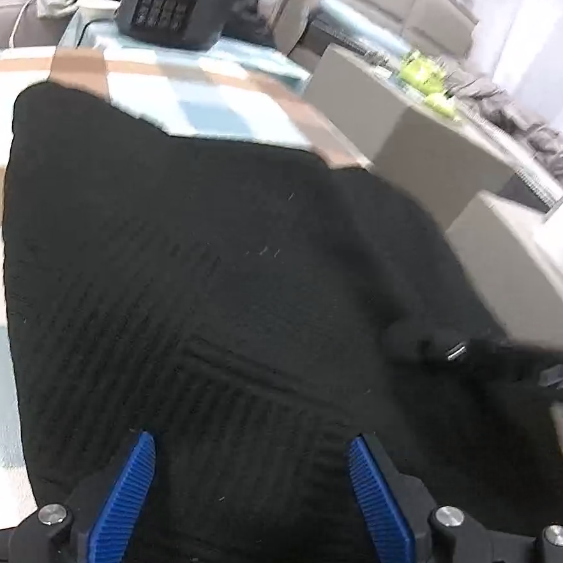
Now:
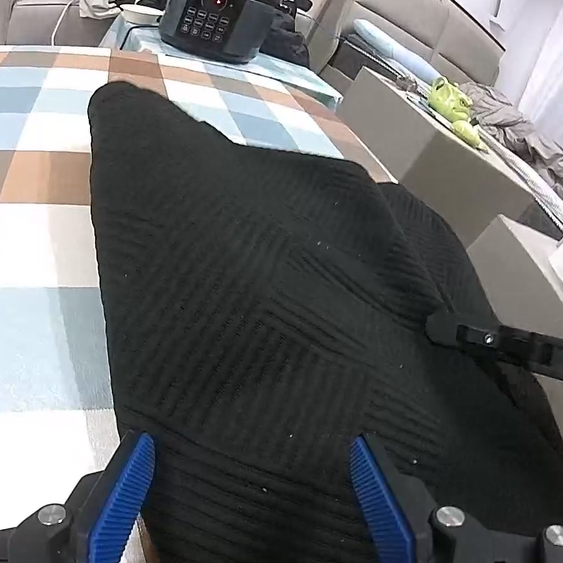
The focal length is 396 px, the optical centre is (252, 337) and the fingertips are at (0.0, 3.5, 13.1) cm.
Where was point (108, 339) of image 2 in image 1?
[17, 395]
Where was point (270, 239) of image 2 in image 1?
[208, 248]
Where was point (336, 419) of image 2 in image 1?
[296, 461]
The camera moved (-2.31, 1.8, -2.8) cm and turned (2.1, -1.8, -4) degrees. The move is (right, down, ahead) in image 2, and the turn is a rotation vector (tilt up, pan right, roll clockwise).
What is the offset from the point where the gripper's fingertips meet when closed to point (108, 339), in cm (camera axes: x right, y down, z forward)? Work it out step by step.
In image 1: (17, 395)
Lens distortion: too large to triangulate
Depth ~ 15.2 cm
Right of the camera ~ -5.8 cm
Down from the camera ~ 0.1 cm
From the fingertips = (right, down, depth) - fingertips = (-5.8, 0.1, 15.2) - (0.0, 3.5, 13.1) = (-5.8, -3.4, 2.1) cm
Between the fingers? no
